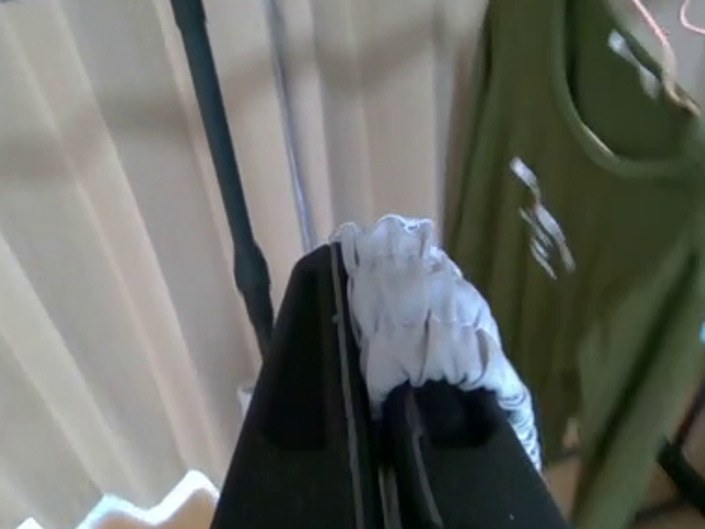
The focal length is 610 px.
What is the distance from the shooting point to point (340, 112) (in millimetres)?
713

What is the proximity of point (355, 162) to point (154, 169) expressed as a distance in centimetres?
24.5

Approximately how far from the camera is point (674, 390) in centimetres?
53.1

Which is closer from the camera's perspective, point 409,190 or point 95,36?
point 95,36

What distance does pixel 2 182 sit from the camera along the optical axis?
0.636m

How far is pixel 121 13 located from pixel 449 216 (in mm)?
492

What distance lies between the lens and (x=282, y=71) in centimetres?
65.7

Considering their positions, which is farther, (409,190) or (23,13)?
(409,190)

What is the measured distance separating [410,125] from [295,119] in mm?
149

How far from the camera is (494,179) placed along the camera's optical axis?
73.9 cm

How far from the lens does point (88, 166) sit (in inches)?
25.64

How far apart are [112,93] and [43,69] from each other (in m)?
0.068

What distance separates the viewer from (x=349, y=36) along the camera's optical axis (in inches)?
25.98

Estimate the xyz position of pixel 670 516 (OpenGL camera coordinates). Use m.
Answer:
(0.610, -0.486, -1.168)

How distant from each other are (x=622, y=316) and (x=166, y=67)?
1.643ft

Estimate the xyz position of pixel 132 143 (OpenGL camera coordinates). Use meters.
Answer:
(-0.243, 0.133, -0.652)

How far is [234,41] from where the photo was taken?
62.1cm

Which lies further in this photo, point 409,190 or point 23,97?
point 409,190

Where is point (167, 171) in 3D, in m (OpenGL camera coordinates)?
(-0.215, 0.108, -0.687)

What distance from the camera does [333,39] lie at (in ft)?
2.152

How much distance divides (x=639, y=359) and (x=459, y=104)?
1.241 ft
